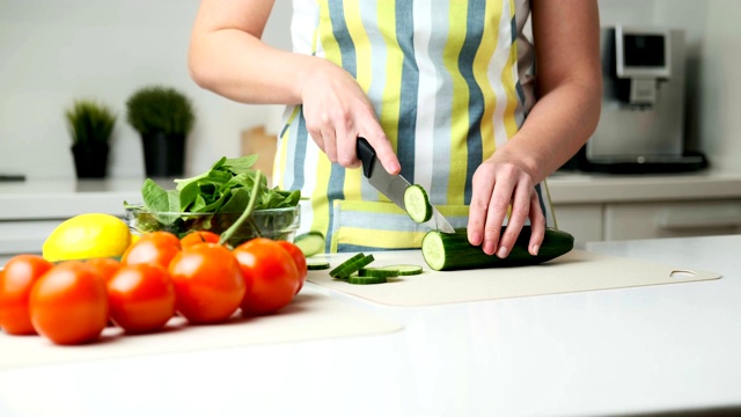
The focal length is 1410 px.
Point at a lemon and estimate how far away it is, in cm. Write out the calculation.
Position in the image: (87, 238)
Opposite edges: (43, 246), (129, 232)
Apparent size = √((129 - 43)² + (246 - 232)²) = 87 px
Real size ≈ 9.5 cm
Depth = focal length · real size / apparent size = 1410 · 9.5 / 87 = 154.0 cm
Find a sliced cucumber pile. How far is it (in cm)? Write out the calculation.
Position in the image: (367, 272)
Opposite edges: (309, 268), (422, 271)
Apparent size = √((422 - 309)² + (271 - 268)²) = 113 px
Real size ≈ 12.6 cm
Depth = focal length · real size / apparent size = 1410 · 12.6 / 113 = 157.2 cm
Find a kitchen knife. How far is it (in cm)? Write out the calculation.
Position in the image: (393, 184)
Opposite edges: (357, 151), (454, 232)
Apparent size = √((454 - 357)² + (232 - 151)²) = 126 px
Real size ≈ 15.6 cm
Depth = focal length · real size / apparent size = 1410 · 15.6 / 126 = 174.6 cm
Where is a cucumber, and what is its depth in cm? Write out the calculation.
Position in the image: (476, 257)
Opposite edges: (422, 253), (573, 247)
Apparent size = √((573 - 422)² + (253 - 247)²) = 151 px
Real size ≈ 17.9 cm
Depth = focal length · real size / apparent size = 1410 · 17.9 / 151 = 167.1 cm
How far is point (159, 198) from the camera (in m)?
1.567
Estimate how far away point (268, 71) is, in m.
1.855
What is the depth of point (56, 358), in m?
1.238
